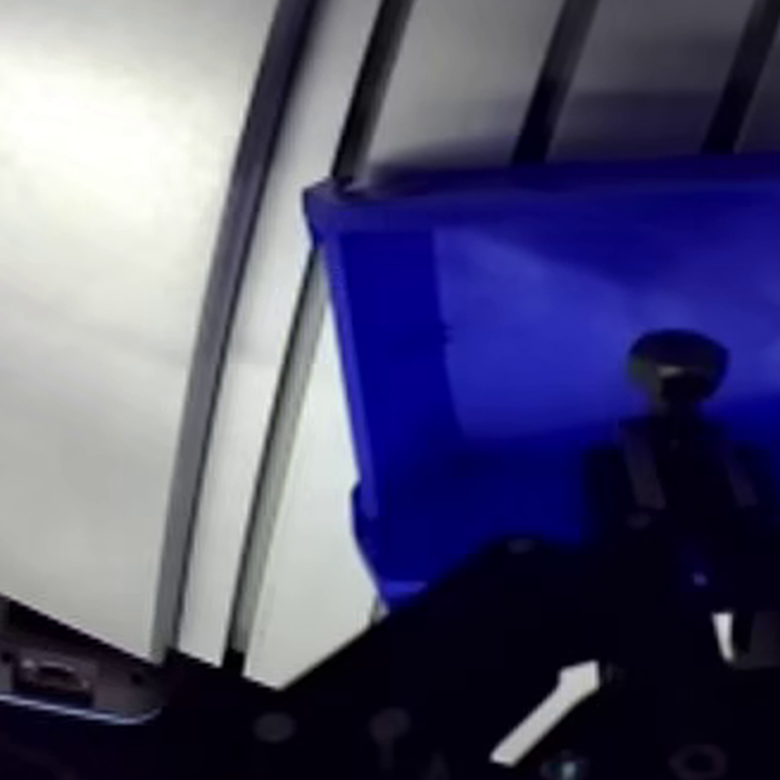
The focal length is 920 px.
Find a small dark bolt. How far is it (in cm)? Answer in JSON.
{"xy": [678, 357], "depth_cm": 16.5}
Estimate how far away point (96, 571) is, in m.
0.300
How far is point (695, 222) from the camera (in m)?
0.255
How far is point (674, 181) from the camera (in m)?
0.187
